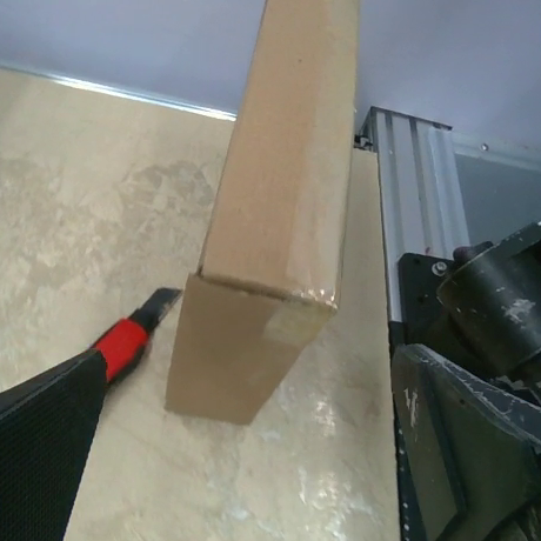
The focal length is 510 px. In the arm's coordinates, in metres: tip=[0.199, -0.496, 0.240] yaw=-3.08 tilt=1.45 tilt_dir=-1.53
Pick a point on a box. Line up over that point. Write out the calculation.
Box: pixel (259, 304)
Where the gripper would land: (205, 501)
Error right in the picture ≈ 0.008 m
Error up in the picture ≈ 0.046 m
Picture right, in the arm's axes = (cos(yaw), sin(yaw)) = (cos(-3.08), sin(-3.08)) = (-0.998, -0.062)
Picture up, in the arm's axes = (-sin(yaw), cos(yaw)) = (0.062, -0.998)
Move = error right × picture right + error up × picture up = 0.008 × (-0.998, -0.062) + 0.046 × (0.062, -0.998) = (-0.005, -0.046) m
New position = tip + move = (0.199, -0.496) + (-0.005, -0.046) = (0.194, -0.542) m
Distance to move = √((-0.005)² + (-0.046)²) = 0.046 m
Lined up to begin with (within 0.02 m)? 0.046 ≥ 0.02, so no
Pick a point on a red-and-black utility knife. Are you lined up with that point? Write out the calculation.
Red-and-black utility knife: pixel (120, 344)
Where the gripper would land: (205, 501)
Error right in the picture ≈ -0.067 m
Error up in the picture ≈ 0.094 m
Picture right, in the arm's axes = (cos(yaw), sin(yaw)) = (cos(-3.08), sin(-3.08)) = (-0.998, -0.062)
Picture up, in the arm's axes = (-sin(yaw), cos(yaw)) = (0.062, -0.998)
Move = error right × picture right + error up × picture up = -0.067 × (-0.998, -0.062) + 0.094 × (0.062, -0.998) = (0.073, -0.090) m
New position = tip + move = (0.199, -0.496) + (0.073, -0.090) = (0.272, -0.586) m
Distance to move = √(0.073² + (-0.090)²) = 0.116 m
Lined up (within 0.02 m)? 0.116 ≥ 0.02, so no
